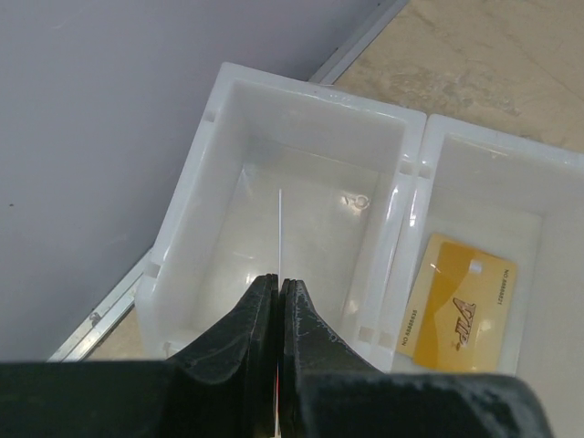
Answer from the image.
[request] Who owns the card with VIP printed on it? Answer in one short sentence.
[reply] I can't tell from the photo who owns the card.
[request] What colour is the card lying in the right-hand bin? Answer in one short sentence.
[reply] The card is golden yellow.
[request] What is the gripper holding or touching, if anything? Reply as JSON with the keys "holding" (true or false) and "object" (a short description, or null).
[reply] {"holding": true, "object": "a thin, flat item seen edge-on, like a card"}
[request] Please determine how far apart pixel <389, 67> and the yellow card near <456, 300> are. Tell me briefly.
[reply] Looks like 18.6 centimeters.
[request] how far away is the white two-part bin near <407, 164> from the camera in this shot
Tell me briefly.
[reply] About 21.0 centimeters.
